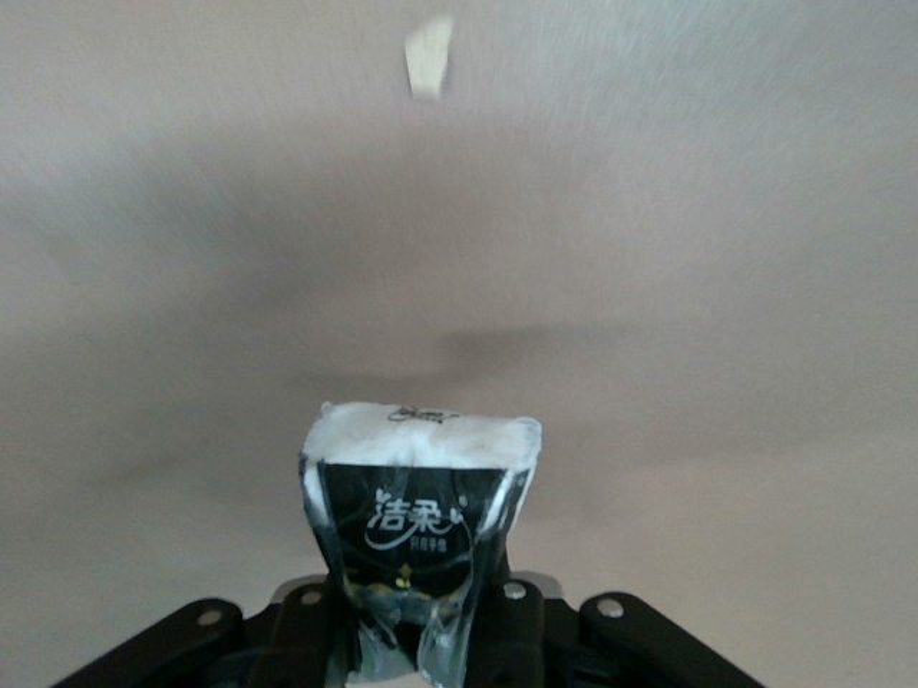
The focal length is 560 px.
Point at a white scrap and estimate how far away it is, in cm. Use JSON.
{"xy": [429, 55], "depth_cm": 14.3}
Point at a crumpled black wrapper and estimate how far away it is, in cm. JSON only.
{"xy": [416, 502], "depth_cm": 10.3}
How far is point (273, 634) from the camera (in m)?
0.10
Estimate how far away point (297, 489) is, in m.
0.20
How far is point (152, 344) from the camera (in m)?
0.17
